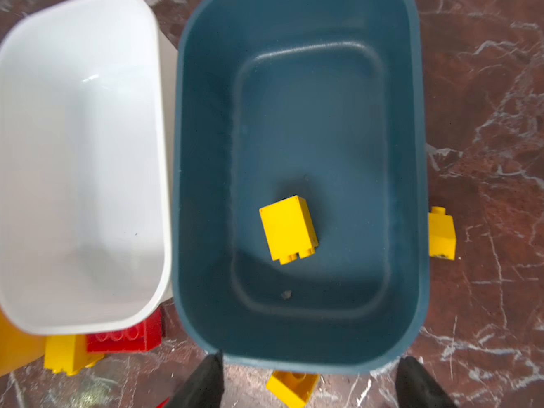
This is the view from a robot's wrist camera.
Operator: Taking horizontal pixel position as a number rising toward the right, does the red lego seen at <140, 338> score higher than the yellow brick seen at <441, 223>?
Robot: no
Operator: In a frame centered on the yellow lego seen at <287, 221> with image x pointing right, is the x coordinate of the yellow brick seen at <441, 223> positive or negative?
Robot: positive
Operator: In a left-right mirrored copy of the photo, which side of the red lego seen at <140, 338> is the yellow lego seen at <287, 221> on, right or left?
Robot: left
